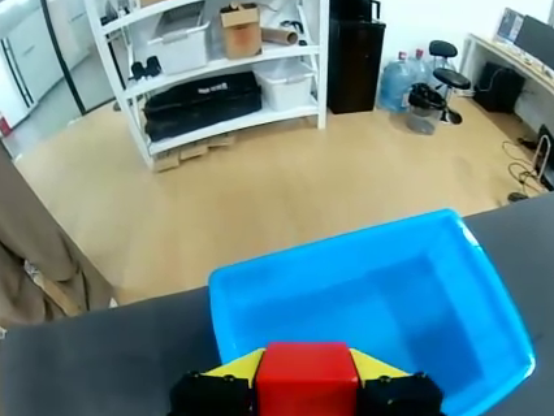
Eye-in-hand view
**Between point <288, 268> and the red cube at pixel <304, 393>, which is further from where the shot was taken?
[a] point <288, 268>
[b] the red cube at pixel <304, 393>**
a

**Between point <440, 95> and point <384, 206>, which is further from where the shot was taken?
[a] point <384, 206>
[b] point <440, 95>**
b

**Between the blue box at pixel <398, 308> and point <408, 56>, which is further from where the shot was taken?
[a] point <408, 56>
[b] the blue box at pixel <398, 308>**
a

